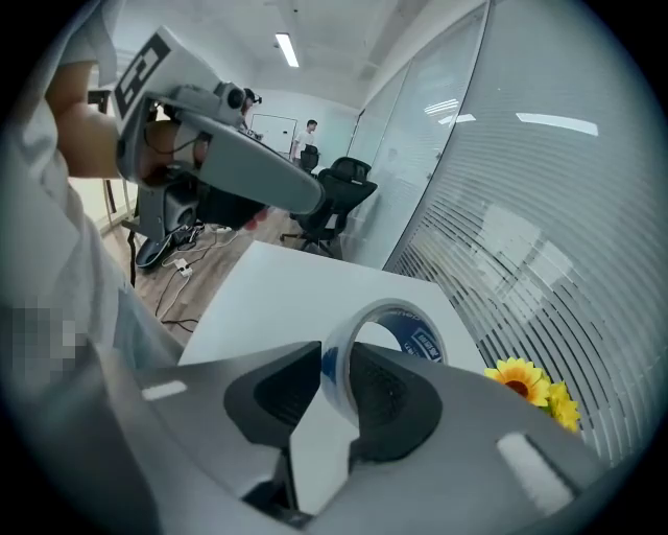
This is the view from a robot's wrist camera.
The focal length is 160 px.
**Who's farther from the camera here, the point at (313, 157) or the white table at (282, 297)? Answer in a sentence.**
Between the point at (313, 157) and the white table at (282, 297), the object deeper in the scene is the point at (313, 157).

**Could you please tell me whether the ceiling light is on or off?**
It is on.

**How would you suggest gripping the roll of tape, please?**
Pinch its ring wall gently between the jaws.

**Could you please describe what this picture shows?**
A fisheye view of an office shows a gripper's jaws at a roll of tape over a white table, with a second handheld device, yellow artificial-looking flowers, a glass partition, an office chair and people in the background.

